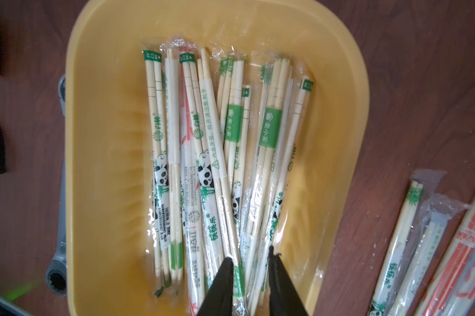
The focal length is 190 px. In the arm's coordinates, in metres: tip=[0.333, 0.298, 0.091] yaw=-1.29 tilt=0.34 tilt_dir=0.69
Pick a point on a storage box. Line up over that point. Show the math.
Storage box: at (106, 124)
Spot straight below the gripper: (267, 216)
Offset right in the picture ≈ -0.118 m
Offset up in the picture ≈ 0.067 m
Picture right, in the arm's axes = (cos(yaw), sin(yaw)) = (cos(-1.29), sin(-1.29)) = (0.277, -0.961)
Picture up, in the arm's axes = (-sin(yaw), cos(yaw)) = (0.961, 0.277)
Move = offset right × picture right + offset up × picture up = -0.118 × (0.277, -0.961) + 0.067 × (0.961, 0.277) = (0.032, 0.132) m
Target = tip + move = (0.333, 0.298) + (0.032, 0.132) = (0.365, 0.430) m
Length of the move = √(0.032² + 0.132²) = 0.136 m
Lined up before moving (within 0.02 m)? 0.136 ≥ 0.02, so no
